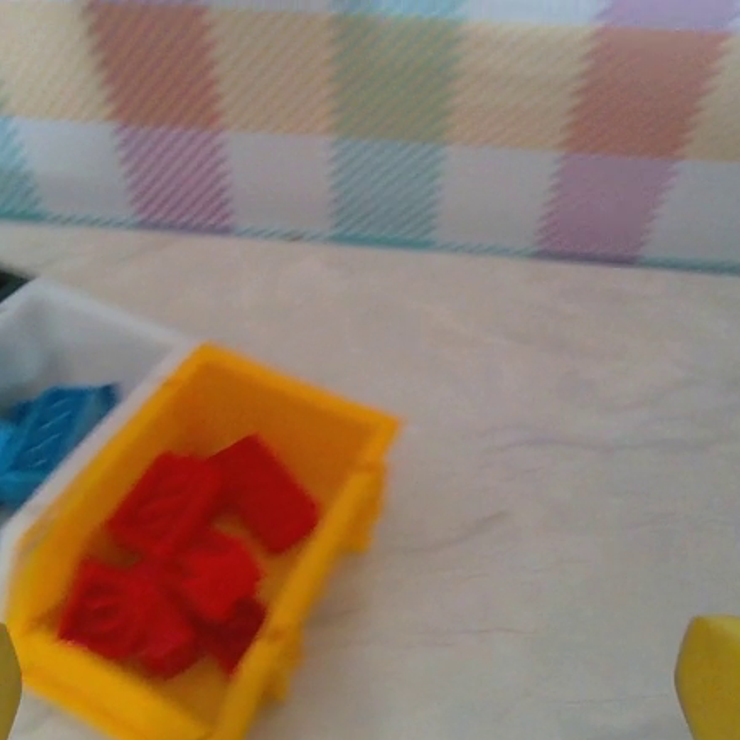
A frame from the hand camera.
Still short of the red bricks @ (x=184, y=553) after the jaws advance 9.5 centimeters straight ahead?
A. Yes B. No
A
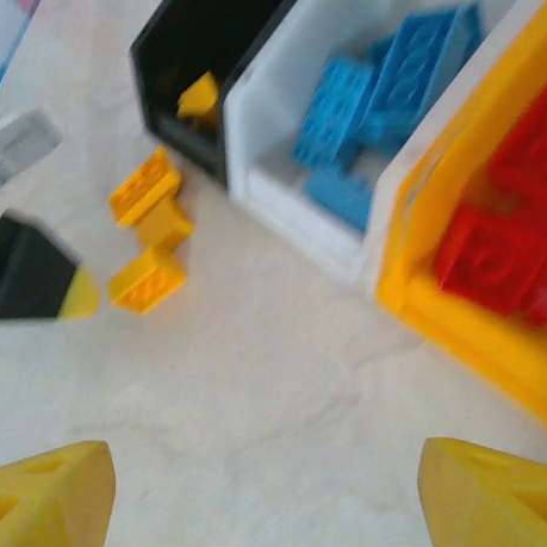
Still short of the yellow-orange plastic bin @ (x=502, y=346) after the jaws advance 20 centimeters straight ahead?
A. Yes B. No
B
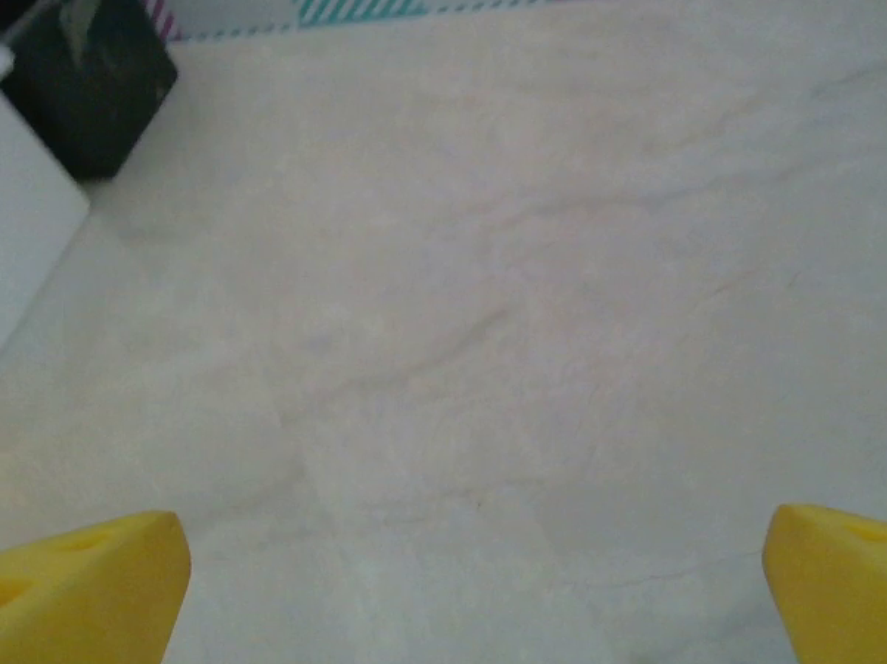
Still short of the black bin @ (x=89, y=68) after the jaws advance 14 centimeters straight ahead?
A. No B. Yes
B
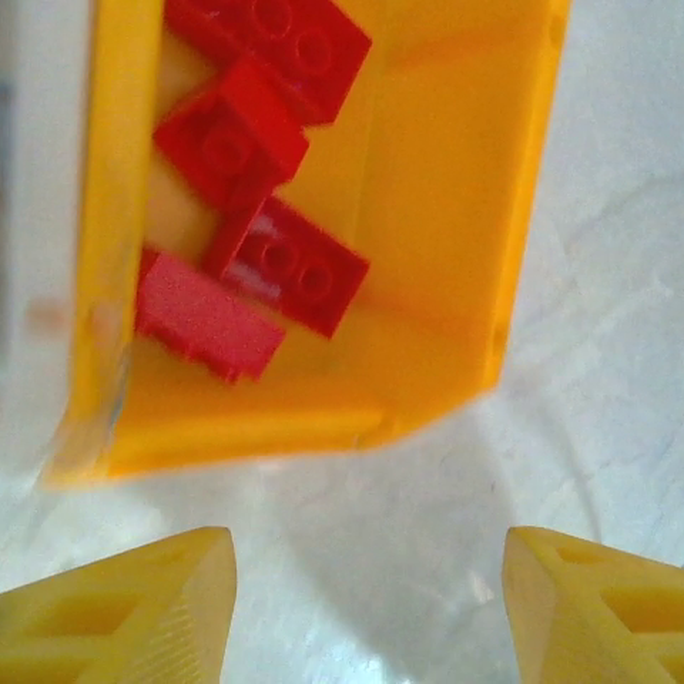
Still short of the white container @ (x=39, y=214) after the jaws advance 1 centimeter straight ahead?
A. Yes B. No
A
